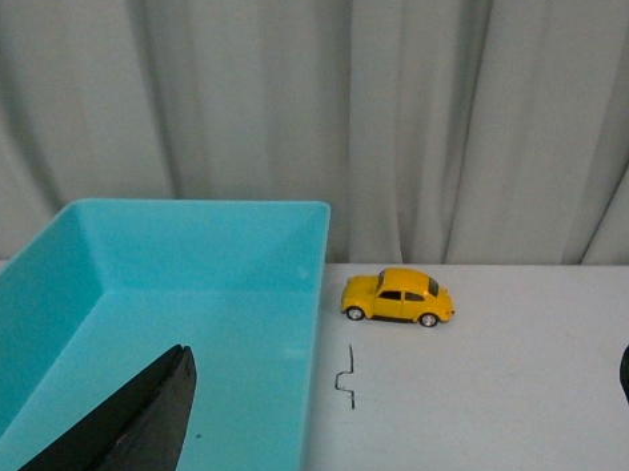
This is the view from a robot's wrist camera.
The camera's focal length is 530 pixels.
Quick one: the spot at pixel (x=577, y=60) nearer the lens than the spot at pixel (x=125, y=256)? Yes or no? Yes.
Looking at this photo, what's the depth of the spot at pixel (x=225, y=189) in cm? 54.1 cm.
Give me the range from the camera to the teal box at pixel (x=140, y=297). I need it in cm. 54.6 cm.
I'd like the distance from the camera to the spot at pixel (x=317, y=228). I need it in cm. 49.8 cm.
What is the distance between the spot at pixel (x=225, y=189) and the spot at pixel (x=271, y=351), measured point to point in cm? 17.1 cm.
